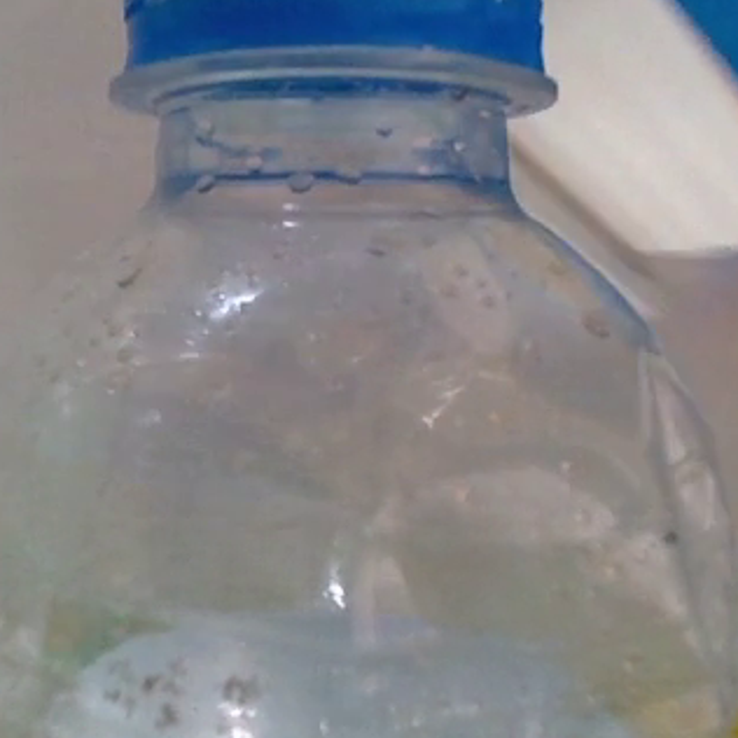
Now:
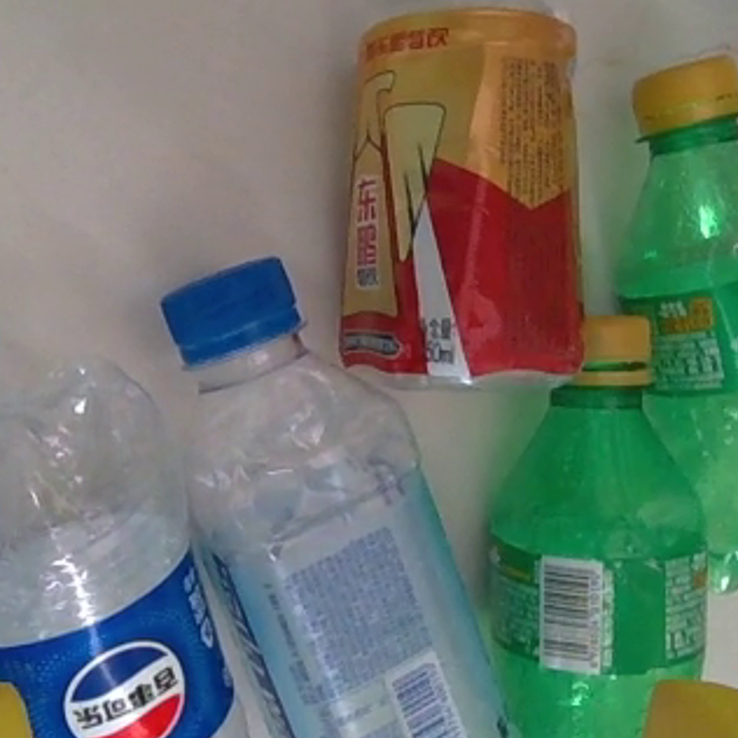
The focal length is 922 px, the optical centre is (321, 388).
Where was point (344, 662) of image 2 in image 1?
out of view
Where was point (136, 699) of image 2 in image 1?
out of view
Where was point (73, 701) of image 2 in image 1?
out of view
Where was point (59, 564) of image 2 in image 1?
out of view
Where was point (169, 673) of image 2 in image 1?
out of view
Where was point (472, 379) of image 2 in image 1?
out of view
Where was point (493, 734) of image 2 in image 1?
out of view
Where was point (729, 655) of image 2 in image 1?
out of view
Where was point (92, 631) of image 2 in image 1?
out of view
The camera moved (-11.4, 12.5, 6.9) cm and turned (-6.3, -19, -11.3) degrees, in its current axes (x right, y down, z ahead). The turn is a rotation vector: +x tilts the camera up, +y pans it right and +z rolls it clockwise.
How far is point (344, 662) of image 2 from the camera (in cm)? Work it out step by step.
In image 1: out of view, so can't triangulate
Estimated depth: about 21.7 cm
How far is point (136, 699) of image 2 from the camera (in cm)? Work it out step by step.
In image 1: out of view, so can't triangulate
Estimated depth: about 19.7 cm
